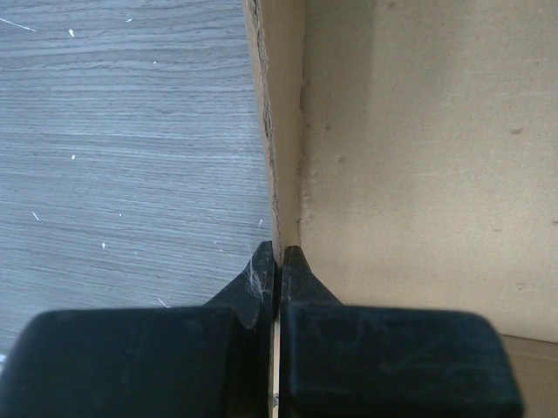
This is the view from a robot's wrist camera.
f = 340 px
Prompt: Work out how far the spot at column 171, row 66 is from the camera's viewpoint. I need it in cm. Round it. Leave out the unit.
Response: 17

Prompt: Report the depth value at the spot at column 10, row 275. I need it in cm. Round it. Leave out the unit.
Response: 29

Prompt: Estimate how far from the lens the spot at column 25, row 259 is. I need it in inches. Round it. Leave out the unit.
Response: 11

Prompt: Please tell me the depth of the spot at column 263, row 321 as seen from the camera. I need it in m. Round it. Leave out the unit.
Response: 0.07

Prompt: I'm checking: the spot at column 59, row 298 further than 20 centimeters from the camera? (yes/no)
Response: Yes

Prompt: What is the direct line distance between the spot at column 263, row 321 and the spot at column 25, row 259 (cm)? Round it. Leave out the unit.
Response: 28

